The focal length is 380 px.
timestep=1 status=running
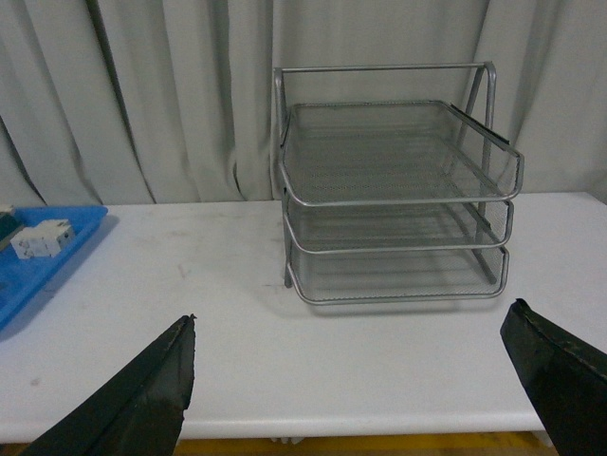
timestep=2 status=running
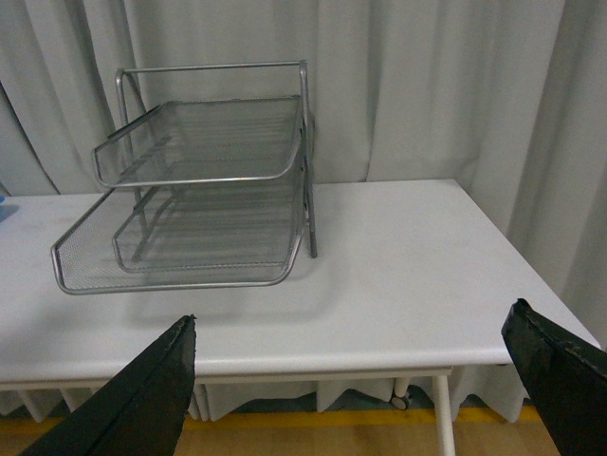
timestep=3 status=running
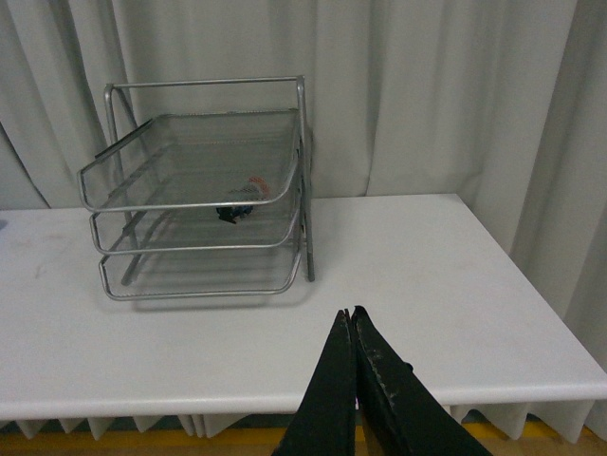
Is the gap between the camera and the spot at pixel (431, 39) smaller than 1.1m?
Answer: yes
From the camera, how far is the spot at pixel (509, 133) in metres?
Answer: approx. 0.635m
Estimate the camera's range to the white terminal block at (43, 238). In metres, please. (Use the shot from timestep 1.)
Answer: approx. 0.574m
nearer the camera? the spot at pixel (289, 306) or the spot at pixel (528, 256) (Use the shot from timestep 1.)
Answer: the spot at pixel (289, 306)
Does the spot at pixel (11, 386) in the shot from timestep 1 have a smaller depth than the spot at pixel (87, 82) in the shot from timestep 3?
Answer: yes
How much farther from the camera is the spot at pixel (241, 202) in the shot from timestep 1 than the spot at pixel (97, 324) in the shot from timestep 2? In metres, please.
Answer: 0.268m
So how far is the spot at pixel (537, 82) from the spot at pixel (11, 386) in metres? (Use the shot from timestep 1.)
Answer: approx. 0.842m
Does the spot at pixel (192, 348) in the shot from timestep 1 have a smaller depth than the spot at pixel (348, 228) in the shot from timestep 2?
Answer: yes
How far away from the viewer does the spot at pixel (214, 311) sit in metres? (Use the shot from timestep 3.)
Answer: approx. 0.503m
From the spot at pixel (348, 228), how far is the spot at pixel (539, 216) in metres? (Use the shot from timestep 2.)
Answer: approx. 0.449m
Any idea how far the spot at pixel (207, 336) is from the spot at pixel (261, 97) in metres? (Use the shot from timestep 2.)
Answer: approx. 0.414m
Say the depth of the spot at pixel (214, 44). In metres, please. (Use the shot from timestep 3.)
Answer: approx. 0.608m
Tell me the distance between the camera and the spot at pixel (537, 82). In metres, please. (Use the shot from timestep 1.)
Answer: approx. 0.622m
